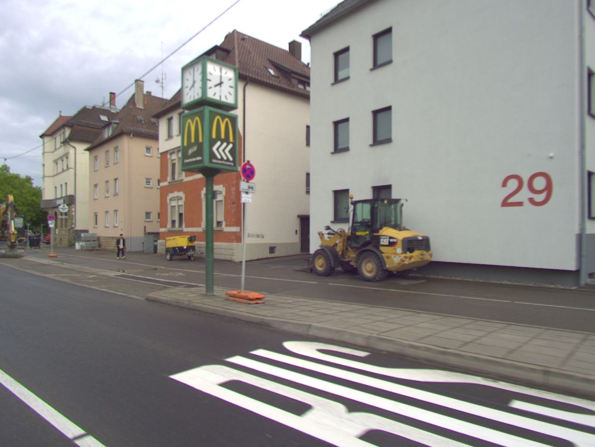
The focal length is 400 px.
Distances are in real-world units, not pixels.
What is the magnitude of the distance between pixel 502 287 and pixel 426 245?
2364mm

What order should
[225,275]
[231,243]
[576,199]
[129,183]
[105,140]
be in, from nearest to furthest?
1. [576,199]
2. [225,275]
3. [231,243]
4. [129,183]
5. [105,140]

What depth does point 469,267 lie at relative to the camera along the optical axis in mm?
13113

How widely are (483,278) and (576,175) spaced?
3744 millimetres

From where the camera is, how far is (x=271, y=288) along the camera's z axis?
11461 mm

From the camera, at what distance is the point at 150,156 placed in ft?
117

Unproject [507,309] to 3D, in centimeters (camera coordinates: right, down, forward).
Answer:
(601, 241, 1191)

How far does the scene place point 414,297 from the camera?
9527 mm

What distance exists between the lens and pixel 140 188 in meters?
34.8

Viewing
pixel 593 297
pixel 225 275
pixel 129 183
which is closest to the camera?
pixel 593 297

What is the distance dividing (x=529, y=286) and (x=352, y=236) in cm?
546

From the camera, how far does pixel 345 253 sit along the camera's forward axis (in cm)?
1440

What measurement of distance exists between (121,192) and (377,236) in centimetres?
2798

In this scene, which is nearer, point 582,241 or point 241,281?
point 582,241

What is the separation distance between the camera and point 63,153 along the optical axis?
160 ft

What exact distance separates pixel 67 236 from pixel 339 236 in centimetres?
4411

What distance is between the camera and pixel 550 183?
11126 mm

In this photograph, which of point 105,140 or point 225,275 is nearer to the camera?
point 225,275

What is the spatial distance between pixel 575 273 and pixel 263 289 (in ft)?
27.2

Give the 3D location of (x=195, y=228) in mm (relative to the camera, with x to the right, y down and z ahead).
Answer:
(-6332, 325, 24721)

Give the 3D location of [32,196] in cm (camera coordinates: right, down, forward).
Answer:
(-4804, -468, 7090)

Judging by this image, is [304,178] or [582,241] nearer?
[582,241]

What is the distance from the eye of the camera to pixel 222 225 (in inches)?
884
